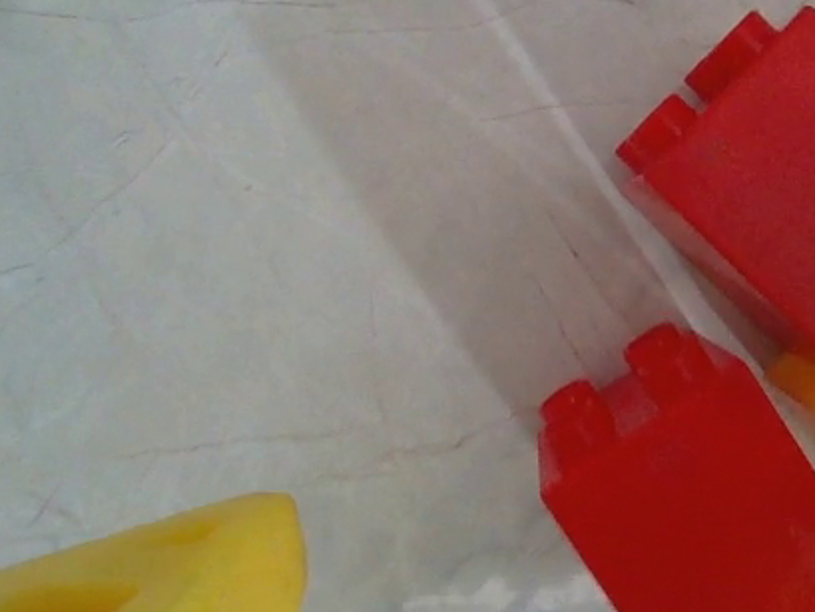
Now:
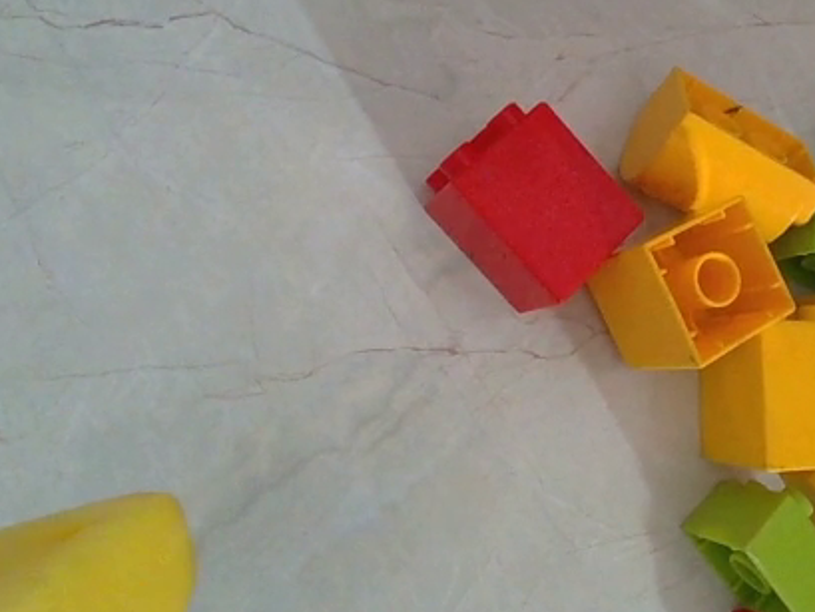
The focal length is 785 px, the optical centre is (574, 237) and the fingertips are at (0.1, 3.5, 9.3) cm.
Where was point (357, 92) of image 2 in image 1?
[505, 9]
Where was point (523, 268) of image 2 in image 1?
[775, 311]
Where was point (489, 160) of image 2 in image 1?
[713, 125]
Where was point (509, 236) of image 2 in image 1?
[749, 262]
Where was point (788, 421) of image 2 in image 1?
out of view
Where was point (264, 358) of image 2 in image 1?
[395, 424]
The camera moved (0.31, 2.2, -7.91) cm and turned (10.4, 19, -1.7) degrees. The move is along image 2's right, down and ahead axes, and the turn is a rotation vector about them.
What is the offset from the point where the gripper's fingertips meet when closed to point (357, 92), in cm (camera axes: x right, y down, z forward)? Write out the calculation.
Same point in image 1: (505, 9)
Lens distortion: small
With the camera's turn undone = (505, 9) rotated by (-10.4, -19, 1.7) degrees = (237, 140)
Disparity in x = 237 - 357 = -120 px
Pixels from centre = 237 - 574 = -337 px
Depth = (focal length * move right - pixels from centre * move ahead) / disparity = (785 * 0.31 - (-337) * (-7.91)) / (-120) = (243.35 - 2665.67) / (-120) = -2422.32 / (-120) = 20.2 cm
Right of the camera = (x - centre x) * depth / focal length = (357 - 574) * 20.2 / 785 = -5.6 cm
Down from the camera = (y - centre y) * depth / focal length = (92 - 237) * 20.2 / 785 = -3.7 cm
Offset = (right, down, depth) - fingertips = (-5.6, -3.7, 20.2) - (0.1, 3.5, 9.3) = (-5.7, -7.2, 10.9) cm
Is that point where the fingertips would close? no
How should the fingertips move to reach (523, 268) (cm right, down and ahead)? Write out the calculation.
Same point in image 1: (775, 311)
Lens distortion: small
With the camera's turn undone = (775, 311) rotated by (-10.4, -19, 1.7) degrees = (507, 458)
Disparity in y = 458 - 268 = 190 px
Pixels from centre = 458 - 237 = 221 px
Depth = (focal length * move down - pixels from centre * move ahead) / disparity = (785 * 2.2 - 221 * (-7.91)) / 190 = (1727 - (-1748.11)) / 190 = 3475.11 / 190 = 18.3 cm
Right of the camera = (x - centre x) * depth / focal length = (523 - 574) * 18.3 / 785 = -1.2 cm
Down from the camera = (y - centre y) * depth / focal length = (268 - 237) * 18.3 / 785 = 0.7 cm
Offset = (right, down, depth) - fingertips = (-1.2, 0.7, 18.3) - (0.1, 3.5, 9.3) = (-1.3, -2.8, 9.0) cm
Is that point where the fingertips would close? no
